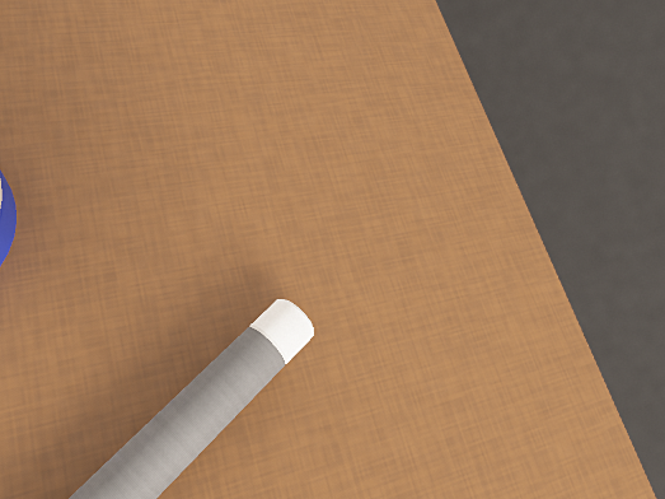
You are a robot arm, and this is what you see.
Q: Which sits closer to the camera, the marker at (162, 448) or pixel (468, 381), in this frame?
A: The marker at (162, 448).
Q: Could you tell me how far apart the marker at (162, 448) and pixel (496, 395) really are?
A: 0.112 m.
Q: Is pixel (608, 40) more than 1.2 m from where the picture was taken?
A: No.
